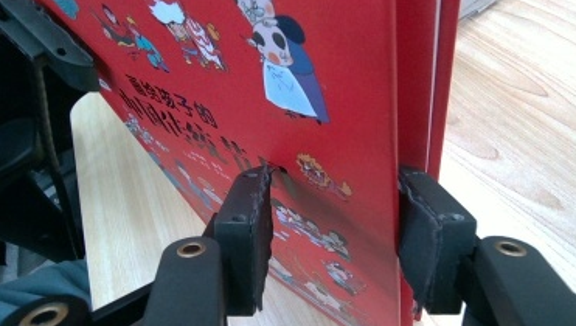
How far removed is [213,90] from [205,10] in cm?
2.8

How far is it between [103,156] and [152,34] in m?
0.365

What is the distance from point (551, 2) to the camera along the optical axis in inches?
11.45

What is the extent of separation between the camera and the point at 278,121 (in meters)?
0.087

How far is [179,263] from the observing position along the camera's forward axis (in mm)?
63

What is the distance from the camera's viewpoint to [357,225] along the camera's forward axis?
0.095m

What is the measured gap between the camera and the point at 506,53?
28.2 centimetres

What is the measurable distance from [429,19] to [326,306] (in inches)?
7.36

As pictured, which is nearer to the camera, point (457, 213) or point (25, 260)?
point (457, 213)

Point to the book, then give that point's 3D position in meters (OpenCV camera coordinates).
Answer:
(315, 142), at (0.007, -0.005, 0.082)

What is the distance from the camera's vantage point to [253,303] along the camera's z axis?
73 millimetres

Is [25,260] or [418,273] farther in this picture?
[25,260]

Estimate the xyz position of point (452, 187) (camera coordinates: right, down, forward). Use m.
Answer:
(0.121, 0.018, 0.243)

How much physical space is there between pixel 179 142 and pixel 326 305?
131mm

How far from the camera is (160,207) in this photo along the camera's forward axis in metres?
0.338

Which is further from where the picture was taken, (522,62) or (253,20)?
(522,62)

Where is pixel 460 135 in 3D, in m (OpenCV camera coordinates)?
(0.135, -0.021, 0.259)

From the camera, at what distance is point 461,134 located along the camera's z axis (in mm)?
260
